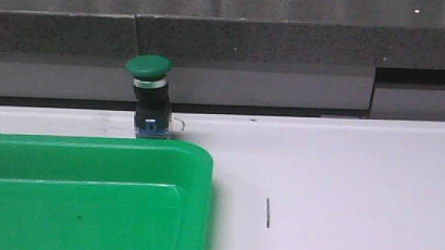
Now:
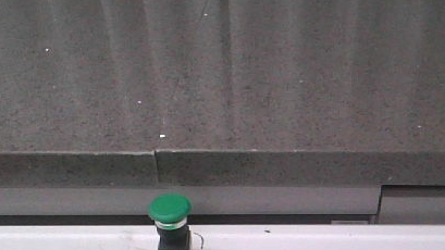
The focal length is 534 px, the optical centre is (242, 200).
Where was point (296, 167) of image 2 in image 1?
[287, 42]
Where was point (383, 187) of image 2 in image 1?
[377, 73]
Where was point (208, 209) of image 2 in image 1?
[190, 95]
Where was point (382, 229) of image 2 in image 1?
[373, 122]
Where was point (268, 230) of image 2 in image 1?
[253, 119]
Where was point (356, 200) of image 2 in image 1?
[348, 90]
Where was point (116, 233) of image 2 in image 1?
[91, 114]
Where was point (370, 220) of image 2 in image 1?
[361, 115]
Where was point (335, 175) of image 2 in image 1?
[328, 53]
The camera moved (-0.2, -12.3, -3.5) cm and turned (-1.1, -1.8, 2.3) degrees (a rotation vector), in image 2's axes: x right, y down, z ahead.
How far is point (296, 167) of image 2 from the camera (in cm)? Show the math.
Match in image 1: (287, 42)
Lens distortion: small
Without the rotation = (287, 42) rotated by (1.1, 1.8, -2.3) degrees = (298, 28)
Shift in y = 28 − 167 = -139 px
Pixels from centre = 28 − 200 = -172 px
Depth = (focal length × move down − pixels from centre × move ahead) / shift = (534 × (-12.3) − (-172) × (-3.5)) / (-139) = (-6568.2 − 602) / (-139) = -7170.2 / (-139) = 51.6 cm
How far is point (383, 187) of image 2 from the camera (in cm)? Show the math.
Match in image 1: (377, 73)
Lens distortion: small
Without the rotation = (377, 73) rotated by (1.1, 1.8, -2.3) degrees = (390, 55)
Shift in y = 55 − 187 = -132 px
Pixels from centre = 55 − 200 = -145 px
Depth = (focal length × move down − pixels from centre × move ahead) / shift = (534 × (-12.3) − (-145) × (-3.5)) / (-132) = (-6568.2 − 507.5) / (-132) = -7075.7 / (-132) = 53.6 cm
